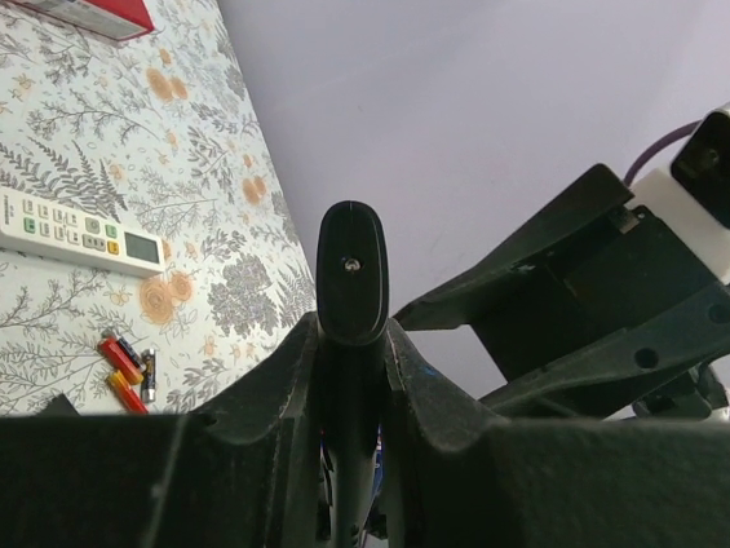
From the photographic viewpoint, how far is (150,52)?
0.564 m

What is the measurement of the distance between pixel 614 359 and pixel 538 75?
647 millimetres

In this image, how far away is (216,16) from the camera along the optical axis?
0.771 m

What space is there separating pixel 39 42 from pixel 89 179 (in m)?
0.120

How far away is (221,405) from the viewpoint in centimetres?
8.2

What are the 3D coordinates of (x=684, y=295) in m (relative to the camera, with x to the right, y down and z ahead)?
(0.131, 0.009, 0.209)

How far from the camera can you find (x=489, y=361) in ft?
2.658

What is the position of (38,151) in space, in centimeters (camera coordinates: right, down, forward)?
(-24.7, -9.2, 37.4)

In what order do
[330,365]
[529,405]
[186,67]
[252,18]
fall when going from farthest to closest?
[252,18]
[186,67]
[529,405]
[330,365]

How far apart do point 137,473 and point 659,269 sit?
233 mm

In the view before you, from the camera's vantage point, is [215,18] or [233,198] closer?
[233,198]

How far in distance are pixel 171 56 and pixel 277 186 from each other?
0.809 ft

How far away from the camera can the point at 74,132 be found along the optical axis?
16.33 inches

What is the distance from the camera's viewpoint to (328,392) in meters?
0.105

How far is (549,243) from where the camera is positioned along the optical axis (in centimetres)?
21.7

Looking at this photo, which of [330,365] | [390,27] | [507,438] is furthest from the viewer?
[390,27]

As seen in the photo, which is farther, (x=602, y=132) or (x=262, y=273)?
(x=602, y=132)

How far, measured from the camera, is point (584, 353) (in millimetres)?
195

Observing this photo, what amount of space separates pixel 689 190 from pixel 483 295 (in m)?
0.103

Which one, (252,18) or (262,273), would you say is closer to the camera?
(262,273)

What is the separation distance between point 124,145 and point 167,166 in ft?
0.191

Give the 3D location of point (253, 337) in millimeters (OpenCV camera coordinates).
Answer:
(-128, 73, 582)

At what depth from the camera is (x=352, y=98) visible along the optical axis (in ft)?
2.649
